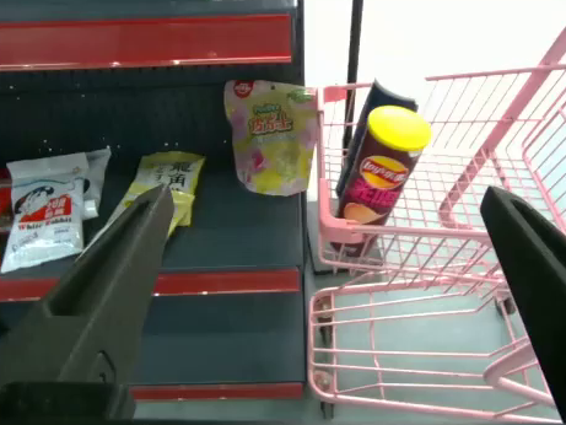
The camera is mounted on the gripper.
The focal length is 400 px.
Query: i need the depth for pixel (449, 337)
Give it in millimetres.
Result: about 1077 millimetres
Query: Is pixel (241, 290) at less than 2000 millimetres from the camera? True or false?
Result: true
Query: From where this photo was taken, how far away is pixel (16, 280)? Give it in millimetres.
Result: about 678 millimetres
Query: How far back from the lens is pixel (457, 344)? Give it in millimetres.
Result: about 1065 millimetres
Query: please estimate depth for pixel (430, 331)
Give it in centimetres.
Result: about 109.2 centimetres
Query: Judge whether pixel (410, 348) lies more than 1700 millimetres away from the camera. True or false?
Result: false
